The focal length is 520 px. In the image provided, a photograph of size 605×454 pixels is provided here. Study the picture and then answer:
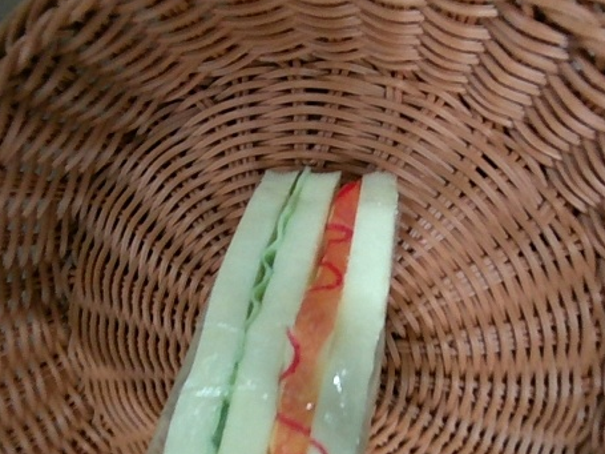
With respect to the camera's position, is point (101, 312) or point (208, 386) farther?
point (101, 312)

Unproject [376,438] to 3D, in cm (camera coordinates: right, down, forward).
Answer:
(2.9, 8.3, 19.7)

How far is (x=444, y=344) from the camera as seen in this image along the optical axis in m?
0.18

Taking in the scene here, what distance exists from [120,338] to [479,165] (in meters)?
0.16

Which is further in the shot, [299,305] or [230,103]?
[230,103]

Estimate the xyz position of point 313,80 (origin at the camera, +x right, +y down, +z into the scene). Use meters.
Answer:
(0.004, -0.051, 0.184)

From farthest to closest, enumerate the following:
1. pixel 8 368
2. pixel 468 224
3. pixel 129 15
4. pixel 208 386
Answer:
pixel 8 368, pixel 468 224, pixel 129 15, pixel 208 386

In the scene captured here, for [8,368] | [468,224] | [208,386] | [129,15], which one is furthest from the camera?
[8,368]

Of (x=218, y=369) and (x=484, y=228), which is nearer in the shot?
(x=218, y=369)

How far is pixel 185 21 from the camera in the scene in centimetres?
16.6

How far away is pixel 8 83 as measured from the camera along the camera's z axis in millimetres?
164

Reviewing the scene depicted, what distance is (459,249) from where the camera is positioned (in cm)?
18.1

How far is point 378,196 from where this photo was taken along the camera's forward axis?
159 millimetres

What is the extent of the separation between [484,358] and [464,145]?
7.6 centimetres

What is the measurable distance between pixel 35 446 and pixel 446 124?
21.4 centimetres

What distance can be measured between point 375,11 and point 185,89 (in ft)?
0.25

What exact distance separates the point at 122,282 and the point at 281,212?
3.60 inches

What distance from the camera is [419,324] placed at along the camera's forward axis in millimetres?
187

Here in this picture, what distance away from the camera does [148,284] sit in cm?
21.1

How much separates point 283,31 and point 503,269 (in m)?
0.11

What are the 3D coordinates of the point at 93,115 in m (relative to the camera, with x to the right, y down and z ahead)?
(-0.076, -0.040, 0.190)

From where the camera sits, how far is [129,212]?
0.21 metres

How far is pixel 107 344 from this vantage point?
0.22 meters
